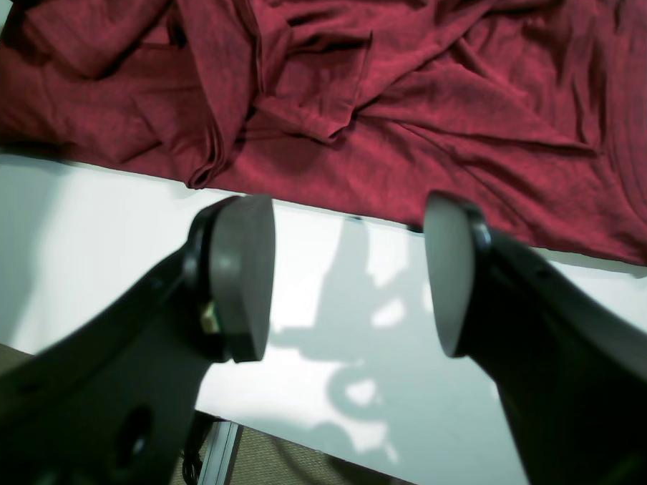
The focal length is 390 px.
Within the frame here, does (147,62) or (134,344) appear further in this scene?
(147,62)

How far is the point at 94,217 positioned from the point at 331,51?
0.215 m

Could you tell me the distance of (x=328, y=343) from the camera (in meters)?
0.276

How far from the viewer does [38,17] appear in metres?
0.305

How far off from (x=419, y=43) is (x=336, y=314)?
0.213 meters

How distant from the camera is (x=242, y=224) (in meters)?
0.090

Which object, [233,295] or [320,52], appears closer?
[233,295]

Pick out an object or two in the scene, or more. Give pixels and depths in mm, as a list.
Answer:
- T-shirt (352,89): 284 mm

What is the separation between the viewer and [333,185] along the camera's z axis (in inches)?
11.41

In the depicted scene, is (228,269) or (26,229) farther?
(26,229)

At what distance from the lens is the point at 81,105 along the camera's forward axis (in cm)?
29.7

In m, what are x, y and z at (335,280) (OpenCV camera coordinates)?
(0.009, 0.027, 0.282)

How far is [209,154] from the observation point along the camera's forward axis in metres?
0.289

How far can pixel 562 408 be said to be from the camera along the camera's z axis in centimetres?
6.3

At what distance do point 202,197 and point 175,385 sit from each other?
0.233 meters

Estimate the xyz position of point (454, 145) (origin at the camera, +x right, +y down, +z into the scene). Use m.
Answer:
(0.098, -0.073, 0.287)

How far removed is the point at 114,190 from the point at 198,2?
0.148 metres

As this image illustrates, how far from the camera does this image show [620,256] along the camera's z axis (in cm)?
26.9
